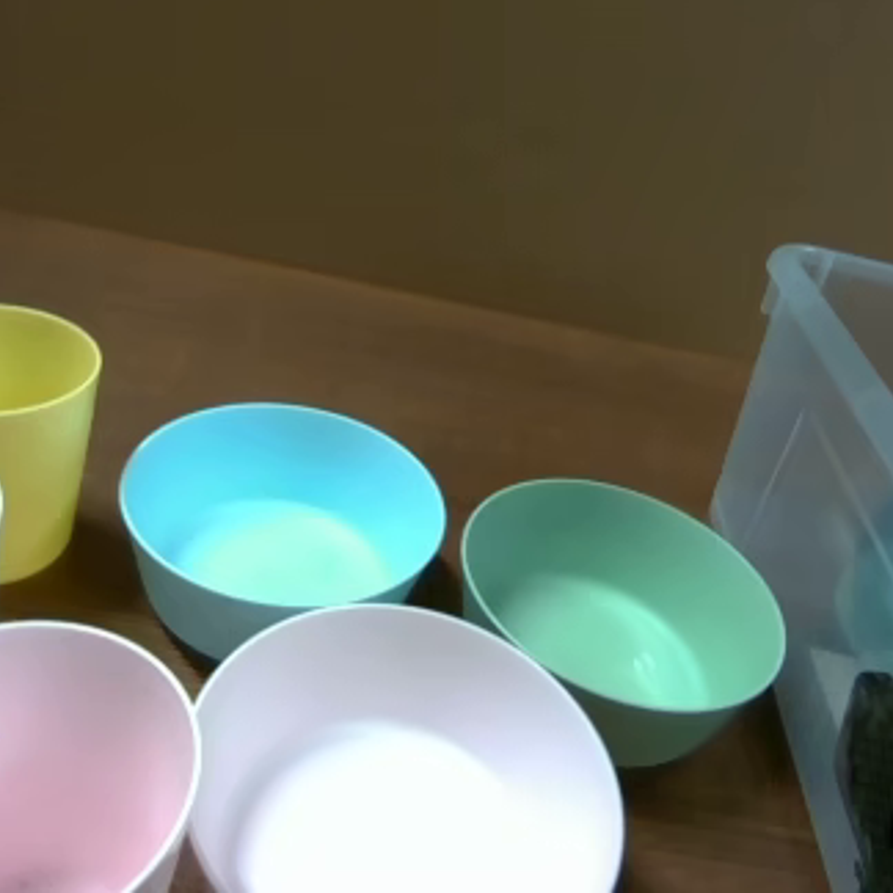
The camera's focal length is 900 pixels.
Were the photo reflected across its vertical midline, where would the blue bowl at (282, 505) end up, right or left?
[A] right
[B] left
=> A
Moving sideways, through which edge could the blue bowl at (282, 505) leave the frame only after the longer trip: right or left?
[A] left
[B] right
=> B
